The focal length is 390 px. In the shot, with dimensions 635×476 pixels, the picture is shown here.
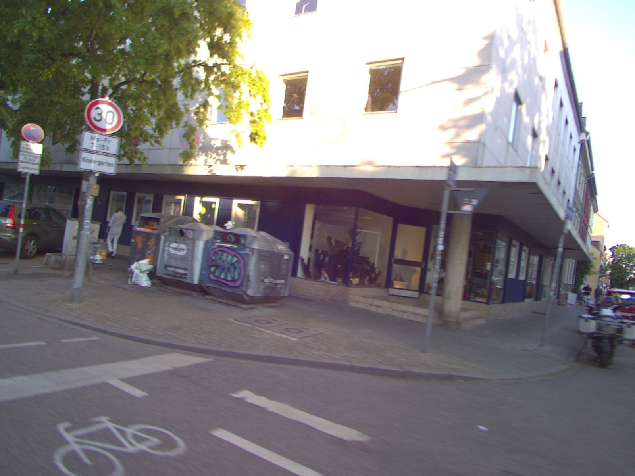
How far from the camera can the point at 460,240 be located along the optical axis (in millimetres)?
9488

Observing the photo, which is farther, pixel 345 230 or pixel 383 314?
pixel 345 230

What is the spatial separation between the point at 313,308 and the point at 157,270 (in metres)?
3.91

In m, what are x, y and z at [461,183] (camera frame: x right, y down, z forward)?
(3.05, -1.11, 8.28)

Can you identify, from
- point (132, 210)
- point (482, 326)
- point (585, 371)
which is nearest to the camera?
point (585, 371)

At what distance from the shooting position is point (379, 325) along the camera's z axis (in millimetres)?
8830

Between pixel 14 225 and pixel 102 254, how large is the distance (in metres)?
4.69

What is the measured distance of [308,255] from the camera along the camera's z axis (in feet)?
41.7

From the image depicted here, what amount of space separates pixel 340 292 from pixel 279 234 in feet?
9.00

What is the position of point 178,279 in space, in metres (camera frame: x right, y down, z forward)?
(-3.26, 0.95, 9.17)

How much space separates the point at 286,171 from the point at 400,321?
4.70 m

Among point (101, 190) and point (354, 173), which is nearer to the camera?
point (354, 173)

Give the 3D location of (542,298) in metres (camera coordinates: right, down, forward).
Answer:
(11.44, 2.95, 19.79)

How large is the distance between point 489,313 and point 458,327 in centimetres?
293

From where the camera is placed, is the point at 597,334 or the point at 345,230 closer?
the point at 597,334

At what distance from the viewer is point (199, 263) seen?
29.2 feet

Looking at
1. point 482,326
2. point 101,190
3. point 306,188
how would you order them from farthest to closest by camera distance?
point 101,190, point 306,188, point 482,326

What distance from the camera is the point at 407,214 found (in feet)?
41.0

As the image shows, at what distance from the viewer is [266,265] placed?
841 cm

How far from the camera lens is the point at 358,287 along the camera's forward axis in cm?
1129

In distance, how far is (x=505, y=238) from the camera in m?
13.3

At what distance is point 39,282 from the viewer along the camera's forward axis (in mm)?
8810

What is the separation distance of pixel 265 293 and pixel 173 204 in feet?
29.8
